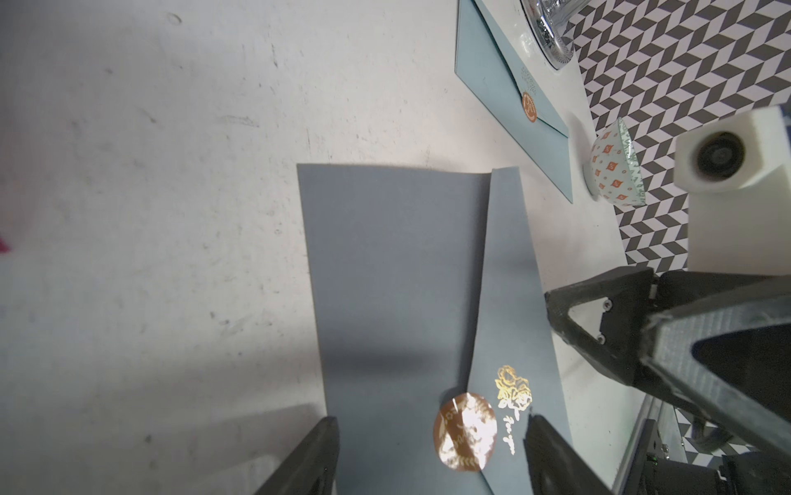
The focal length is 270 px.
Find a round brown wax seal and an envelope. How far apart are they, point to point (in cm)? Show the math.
Round brown wax seal: pixel (465, 425), depth ≈ 12.7 cm
Envelope: pixel (492, 71), depth ≈ 25.4 cm
Offset across the image ≈ 24.1 cm
Depth offset = 25.4 − 12.7 = 12.7 cm
Total distance = √(offset across the image² + depth offset²) = √(24.1² + 12.7²) = 27.2 cm
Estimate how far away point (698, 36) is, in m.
0.474
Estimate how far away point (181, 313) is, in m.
0.078
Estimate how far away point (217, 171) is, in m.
0.091
